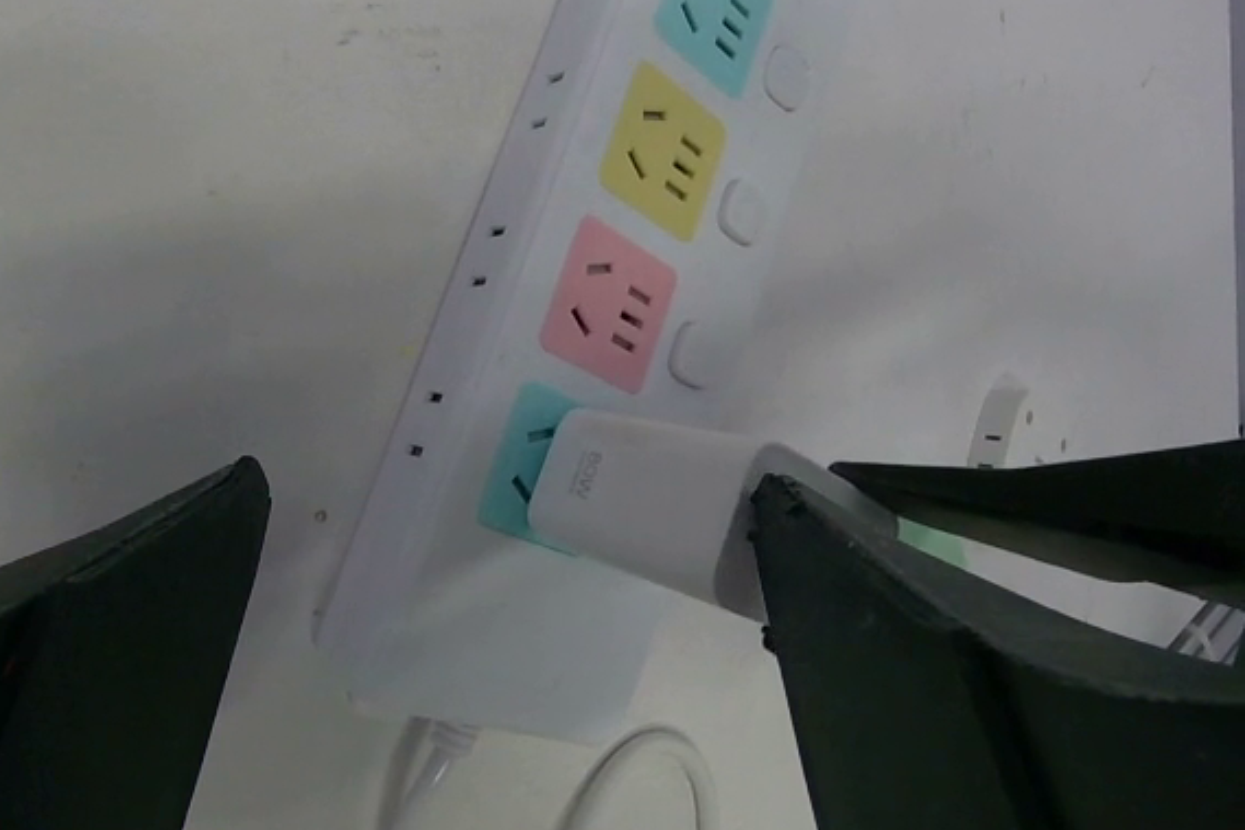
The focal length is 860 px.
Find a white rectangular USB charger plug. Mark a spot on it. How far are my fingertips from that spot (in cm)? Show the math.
Where the fingertips would meet: pixel (507, 488), depth ≈ 14.9 cm
White rectangular USB charger plug: pixel (644, 506), depth ≈ 16.5 cm
Ahead = object depth − fingertip depth = 16.5 − 14.9 = 1.6 cm
Right of the fingertips ≈ 2.6 cm
Down from the fingertips ≈ 0.5 cm
Straight-line distance = √(ahead² + right² + down²) = √(1.6² + 2.6² + 0.5²) = 3.1 cm
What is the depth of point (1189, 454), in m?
0.12
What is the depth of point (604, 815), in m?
0.26
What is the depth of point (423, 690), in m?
0.19
